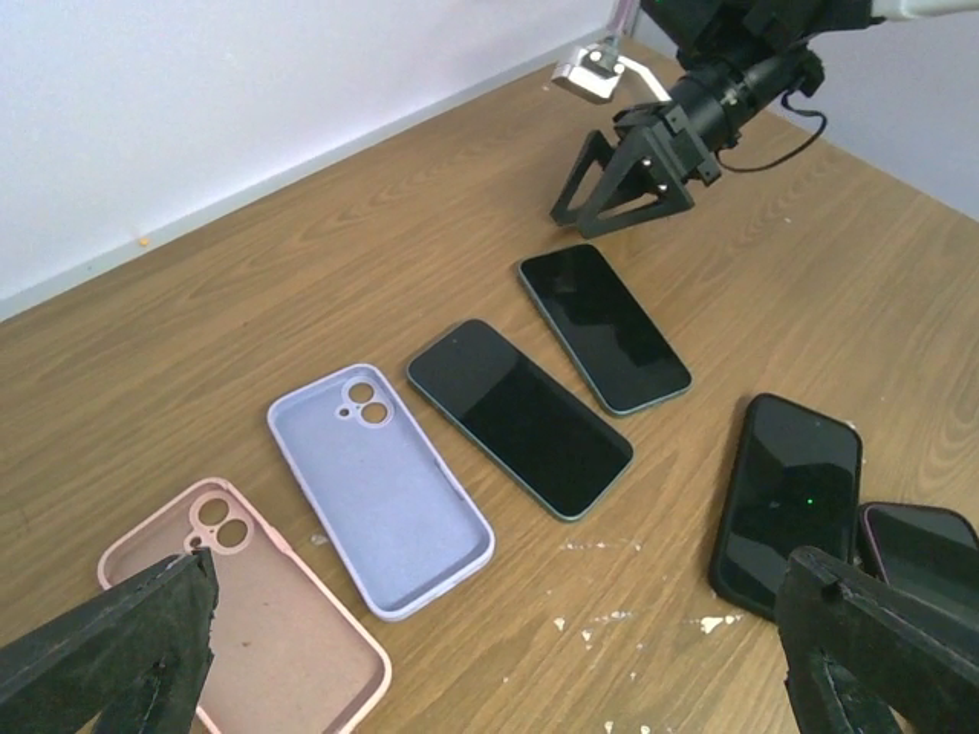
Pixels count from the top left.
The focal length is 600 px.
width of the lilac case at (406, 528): 3.0 in
